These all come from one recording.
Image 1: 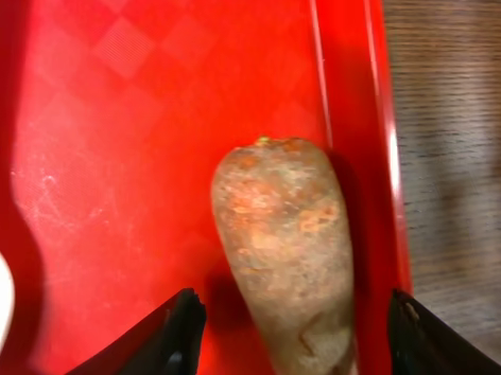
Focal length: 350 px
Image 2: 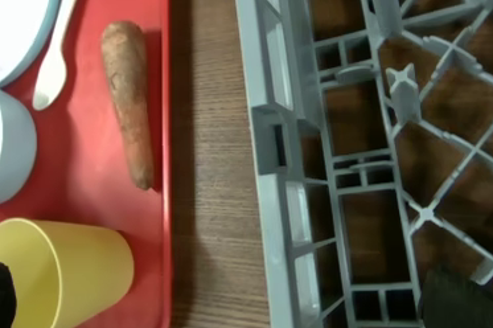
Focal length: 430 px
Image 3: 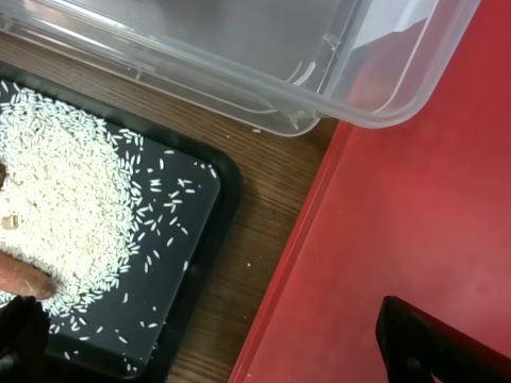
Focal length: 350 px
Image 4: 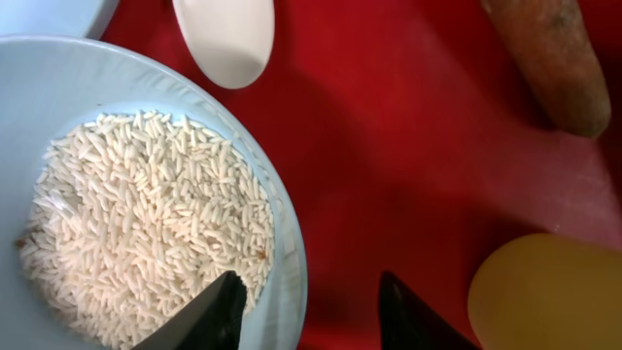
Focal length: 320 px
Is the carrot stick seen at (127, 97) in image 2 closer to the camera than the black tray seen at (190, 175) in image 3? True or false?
False
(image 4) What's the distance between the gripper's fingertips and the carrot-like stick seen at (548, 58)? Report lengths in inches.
4.2
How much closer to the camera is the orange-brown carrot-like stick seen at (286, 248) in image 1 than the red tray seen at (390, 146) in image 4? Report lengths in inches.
1.8
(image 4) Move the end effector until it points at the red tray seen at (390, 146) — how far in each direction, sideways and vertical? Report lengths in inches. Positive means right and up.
[1.2, 1.2]
